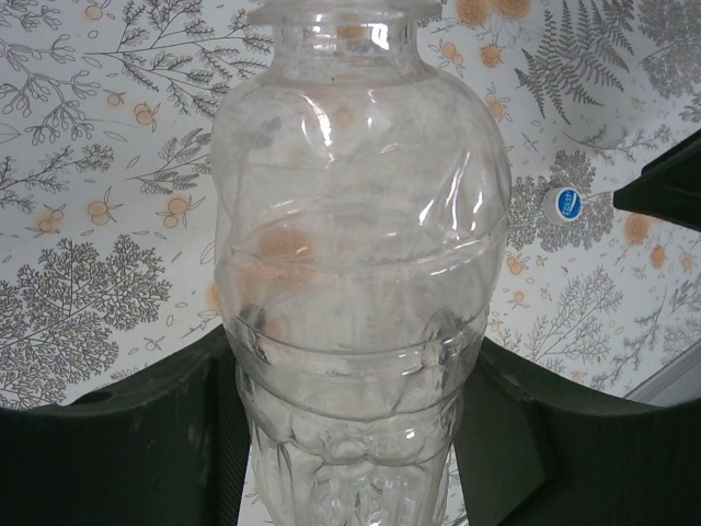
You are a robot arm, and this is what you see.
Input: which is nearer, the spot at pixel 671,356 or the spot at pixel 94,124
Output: The spot at pixel 94,124 is nearer.
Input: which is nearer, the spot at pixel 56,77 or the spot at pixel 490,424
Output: The spot at pixel 490,424 is nearer.
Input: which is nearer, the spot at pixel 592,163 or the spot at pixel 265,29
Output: The spot at pixel 265,29 is nearer.
